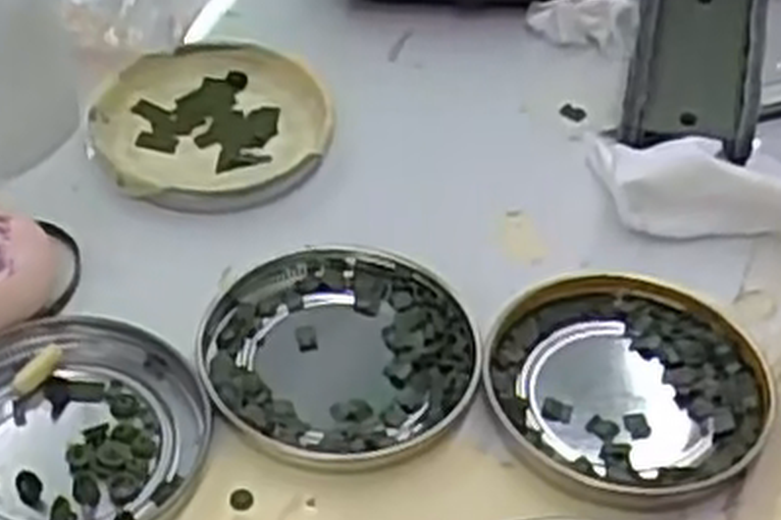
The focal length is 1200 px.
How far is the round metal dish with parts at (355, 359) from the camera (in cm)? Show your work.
Edge pixels: (195, 355), (479, 355)
Actual span ≈ 8.2 cm
Span in pixels = 479 - 195 = 284 px
Distance = focal length × actual span / span in pixels = 1200 × 8.2 / 284 = 34.6 cm
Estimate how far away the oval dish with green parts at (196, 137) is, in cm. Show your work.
Edge pixels: (87, 127), (333, 127)
Actual span ≈ 8.4 cm
Span in pixels = 333 - 87 = 246 px
Distance = focal length × actual span / span in pixels = 1200 × 8.4 / 246 = 41.0 cm
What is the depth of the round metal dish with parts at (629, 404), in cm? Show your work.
Edge pixels: (484, 390), (774, 390)
Actual span ≈ 8.2 cm
Span in pixels = 774 - 484 = 290 px
Distance = focal length × actual span / span in pixels = 1200 × 8.2 / 290 = 33.9 cm
